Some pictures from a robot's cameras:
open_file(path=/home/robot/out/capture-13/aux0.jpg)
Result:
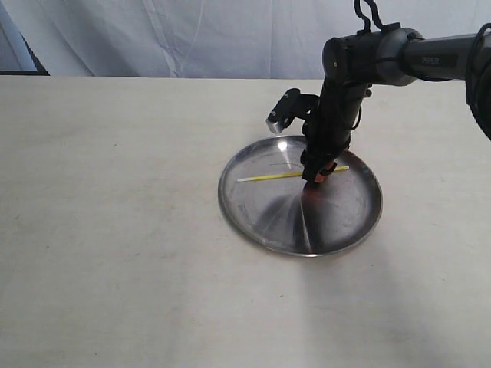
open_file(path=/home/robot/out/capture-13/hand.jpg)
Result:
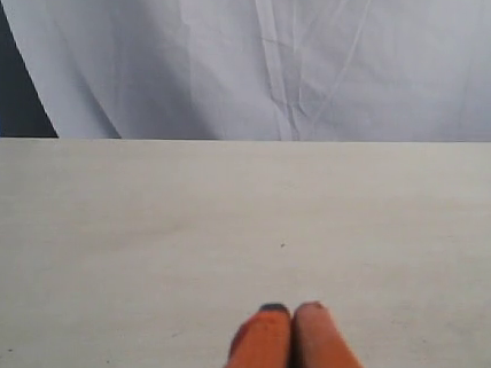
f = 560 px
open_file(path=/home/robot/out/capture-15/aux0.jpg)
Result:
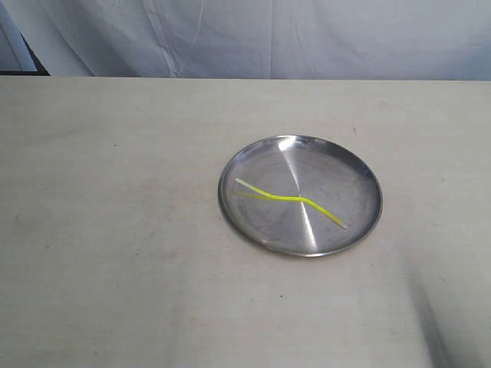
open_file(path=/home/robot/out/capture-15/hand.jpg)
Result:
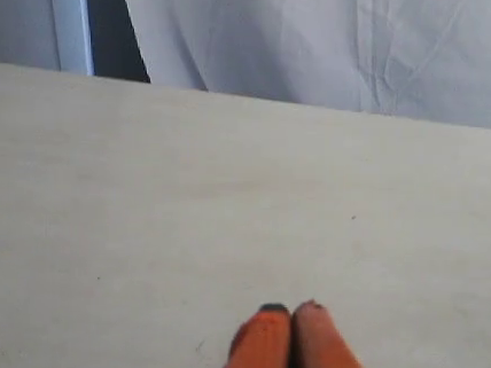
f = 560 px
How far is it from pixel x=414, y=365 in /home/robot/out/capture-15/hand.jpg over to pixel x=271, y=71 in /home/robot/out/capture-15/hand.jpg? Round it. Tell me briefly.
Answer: Estimated: 51 centimeters.
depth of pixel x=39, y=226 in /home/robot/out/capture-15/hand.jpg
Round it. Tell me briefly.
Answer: 46 centimeters or so.
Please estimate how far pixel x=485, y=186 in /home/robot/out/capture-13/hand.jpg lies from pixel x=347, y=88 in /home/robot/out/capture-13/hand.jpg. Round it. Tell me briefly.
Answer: Best guess: 27 centimeters.
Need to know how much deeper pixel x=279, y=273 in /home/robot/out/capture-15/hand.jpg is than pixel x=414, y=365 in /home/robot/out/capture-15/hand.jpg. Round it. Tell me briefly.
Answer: 7 centimeters, approximately.
